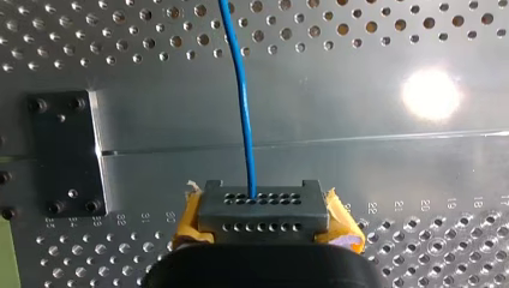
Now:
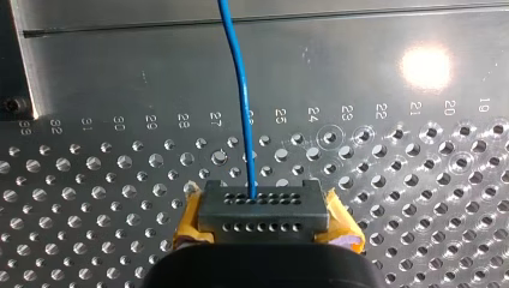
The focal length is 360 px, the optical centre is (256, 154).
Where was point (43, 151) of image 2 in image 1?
[109, 238]
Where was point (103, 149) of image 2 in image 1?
[157, 236]
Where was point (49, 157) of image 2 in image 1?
[114, 243]
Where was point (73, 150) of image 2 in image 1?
[133, 237]
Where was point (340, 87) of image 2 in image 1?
[338, 190]
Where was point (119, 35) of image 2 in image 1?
[173, 154]
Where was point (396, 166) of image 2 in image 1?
[385, 249]
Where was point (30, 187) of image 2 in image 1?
[97, 266]
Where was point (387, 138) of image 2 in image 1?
[376, 228]
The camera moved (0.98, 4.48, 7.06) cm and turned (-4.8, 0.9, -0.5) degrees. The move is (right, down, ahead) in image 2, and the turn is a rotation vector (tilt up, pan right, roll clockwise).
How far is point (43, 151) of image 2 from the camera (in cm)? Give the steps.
Same point in image 1: (109, 238)
Lens distortion: small
Without the rotation = (109, 238) rotated by (4.8, -0.9, 0.5) degrees = (104, 206)
Shift in x = 104 - 43 = 61 px
Pixels from centre = 104 - 256 = -152 px
Depth = (focal length · move right - pixels from centre · move ahead) / shift = (360 · 0.98 - (-152) · 7.06) / 61 = (352.8 - (-1073.12)) / 61 = 1425.92 / 61 = 23.4 cm
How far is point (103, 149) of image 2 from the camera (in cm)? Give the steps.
Same point in image 1: (157, 236)
Lens distortion: small
Without the rotation = (157, 236) rotated by (4.8, -0.9, 0.5) degrees = (152, 204)
Shift in y = 204 - 149 = 55 px
Pixels from centre = 204 - 154 = 50 px
Depth = (focal length · move down - pixels from centre · move ahead) / shift = (360 · 4.48 - 50 · 7.06) / 55 = (1612.8 - 353) / 55 = 1259.8 / 55 = 22.9 cm
